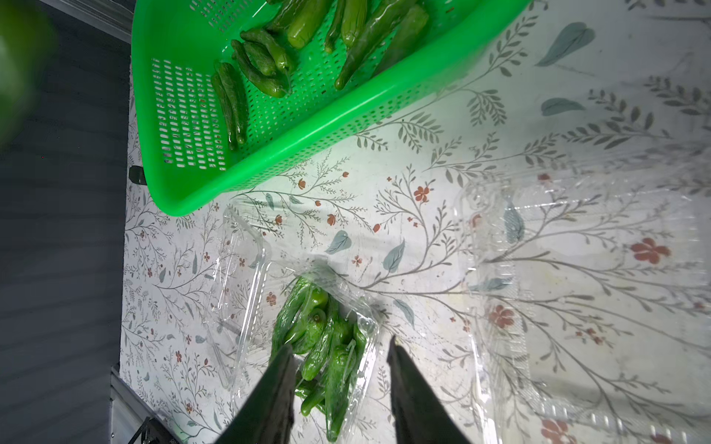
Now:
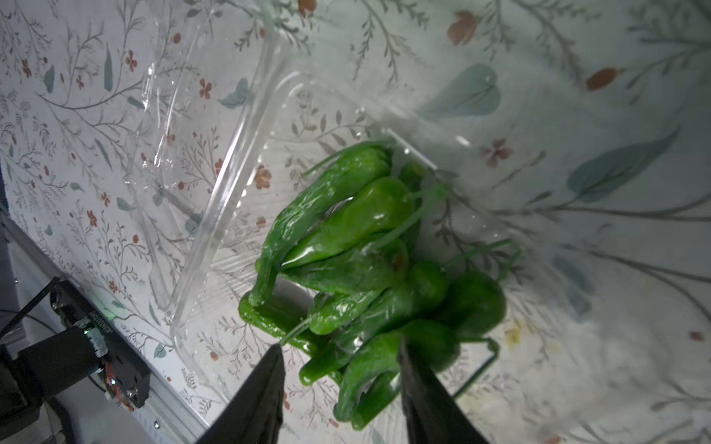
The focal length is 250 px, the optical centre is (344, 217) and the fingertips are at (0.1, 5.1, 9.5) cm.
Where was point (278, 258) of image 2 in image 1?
[281, 338]
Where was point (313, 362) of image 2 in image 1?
[307, 399]
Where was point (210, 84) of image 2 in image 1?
[244, 259]
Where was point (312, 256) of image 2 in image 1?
[298, 335]
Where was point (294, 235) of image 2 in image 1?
[287, 323]
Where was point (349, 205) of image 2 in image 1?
[303, 301]
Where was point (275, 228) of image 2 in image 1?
[276, 322]
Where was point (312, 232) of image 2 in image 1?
[296, 321]
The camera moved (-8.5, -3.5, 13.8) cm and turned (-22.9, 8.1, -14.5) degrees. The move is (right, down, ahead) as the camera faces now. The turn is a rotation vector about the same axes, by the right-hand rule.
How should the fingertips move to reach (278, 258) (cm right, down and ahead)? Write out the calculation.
Same point in image 1: (281, 338)
Lens distortion: small, but non-square pixels can throw off triangulation
Depth ≈ 12.9 cm
Right of the camera = (x − centre x) × depth / focal length = (278 − 344) × 12.9 / 250 = -3.4 cm
Down from the camera = (y − centre y) × depth / focal length = (258 − 217) × 12.9 / 250 = 2.1 cm
From the fingertips = (right, down, depth) − fingertips = (-3.4, 2.1, 12.9) − (0.1, 5.1, 9.5) = (-3.5, -3.0, 3.4) cm
Between the fingers? no
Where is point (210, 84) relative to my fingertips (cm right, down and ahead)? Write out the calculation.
Same point in image 1: (244, 259)
Lens distortion: small, but non-square pixels can throw off triangulation
Depth ≈ 16.5 cm
Right of the camera ≈ -8.8 cm
Down from the camera ≈ -8.2 cm
From the fingertips = (right, down, depth) − fingertips = (-8.8, -8.2, 16.5) − (0.1, 5.1, 9.5) = (-8.9, -13.3, 7.0) cm
Between the fingers? no
